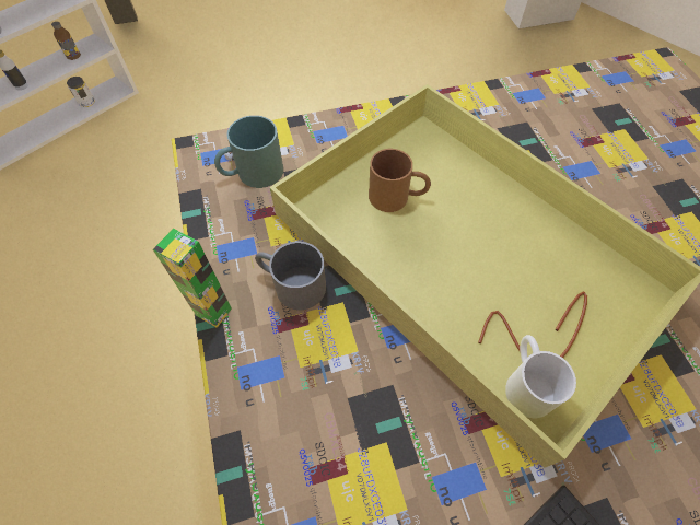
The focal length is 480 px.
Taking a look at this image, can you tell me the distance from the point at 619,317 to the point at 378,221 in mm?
437

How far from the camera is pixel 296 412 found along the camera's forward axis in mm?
696

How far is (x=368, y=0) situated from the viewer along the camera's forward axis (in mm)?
2577

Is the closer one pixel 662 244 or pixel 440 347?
pixel 440 347

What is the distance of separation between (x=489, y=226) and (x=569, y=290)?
176mm

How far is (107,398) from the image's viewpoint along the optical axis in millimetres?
1471

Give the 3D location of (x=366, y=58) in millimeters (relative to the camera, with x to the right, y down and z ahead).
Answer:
(85, -996, 2320)

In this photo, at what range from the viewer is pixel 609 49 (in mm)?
2368

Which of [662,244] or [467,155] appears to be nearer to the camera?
[662,244]

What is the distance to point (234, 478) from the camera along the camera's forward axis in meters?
0.65

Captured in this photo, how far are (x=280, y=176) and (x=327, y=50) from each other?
167.4 centimetres

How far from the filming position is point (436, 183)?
0.92 meters

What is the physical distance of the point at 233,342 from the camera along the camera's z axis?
0.75 m

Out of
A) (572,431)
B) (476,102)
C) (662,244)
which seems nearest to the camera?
(572,431)

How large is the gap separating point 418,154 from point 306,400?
530mm

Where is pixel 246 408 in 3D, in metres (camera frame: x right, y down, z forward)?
(-0.150, 0.213, 0.699)

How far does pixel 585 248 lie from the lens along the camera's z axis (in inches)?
32.98
